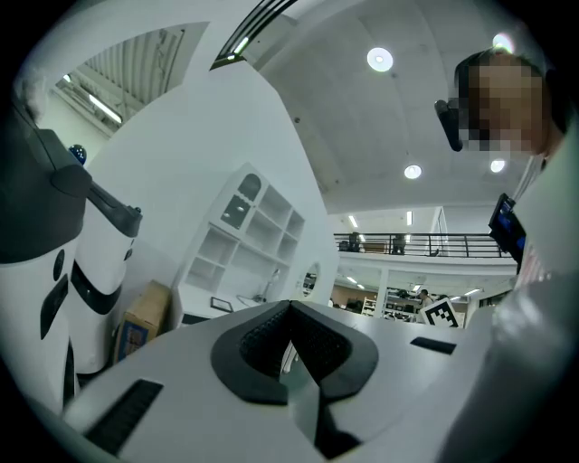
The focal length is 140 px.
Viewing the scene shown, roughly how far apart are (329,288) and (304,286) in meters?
0.920

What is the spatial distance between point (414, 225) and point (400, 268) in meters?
3.497

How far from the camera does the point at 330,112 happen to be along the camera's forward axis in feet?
11.612

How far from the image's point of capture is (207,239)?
1.108m

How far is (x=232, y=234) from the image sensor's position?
41.11 inches

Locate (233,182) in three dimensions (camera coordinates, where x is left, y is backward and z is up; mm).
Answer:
(452, -1053, 420)

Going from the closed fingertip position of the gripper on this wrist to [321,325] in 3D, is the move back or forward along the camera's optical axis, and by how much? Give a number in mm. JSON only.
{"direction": "back", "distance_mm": 39}

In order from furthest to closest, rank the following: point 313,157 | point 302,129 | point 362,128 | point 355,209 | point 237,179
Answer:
point 355,209 → point 313,157 → point 302,129 → point 362,128 → point 237,179

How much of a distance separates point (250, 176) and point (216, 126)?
736 millimetres

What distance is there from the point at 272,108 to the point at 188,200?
6.144ft

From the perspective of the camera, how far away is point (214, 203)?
1107 millimetres

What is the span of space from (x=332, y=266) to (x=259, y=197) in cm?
223.5

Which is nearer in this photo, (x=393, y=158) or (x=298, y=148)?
(x=298, y=148)

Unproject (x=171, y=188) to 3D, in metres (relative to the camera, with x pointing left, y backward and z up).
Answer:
(0.961, -0.897, 0.365)

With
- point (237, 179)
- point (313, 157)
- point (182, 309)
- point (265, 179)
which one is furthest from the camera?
point (313, 157)

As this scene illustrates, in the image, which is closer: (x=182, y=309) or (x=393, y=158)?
(x=182, y=309)

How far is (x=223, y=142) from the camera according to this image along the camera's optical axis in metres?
1.194

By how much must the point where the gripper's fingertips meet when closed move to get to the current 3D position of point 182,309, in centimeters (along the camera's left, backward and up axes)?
(51.4, -39.6, -31.4)

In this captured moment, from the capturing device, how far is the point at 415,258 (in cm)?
331.7

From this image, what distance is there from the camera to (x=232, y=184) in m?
1.043

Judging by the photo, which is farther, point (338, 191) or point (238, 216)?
point (338, 191)

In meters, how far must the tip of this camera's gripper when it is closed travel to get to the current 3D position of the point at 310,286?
2.353

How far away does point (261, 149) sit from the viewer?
154.7cm

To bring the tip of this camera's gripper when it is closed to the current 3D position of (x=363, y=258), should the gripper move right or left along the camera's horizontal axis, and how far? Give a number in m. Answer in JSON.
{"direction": "right", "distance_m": 2.581}

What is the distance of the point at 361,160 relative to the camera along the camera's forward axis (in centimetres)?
452.6

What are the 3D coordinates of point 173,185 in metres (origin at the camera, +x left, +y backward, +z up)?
(0.951, -0.905, 0.390)

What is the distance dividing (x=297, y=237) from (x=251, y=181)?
0.834 meters
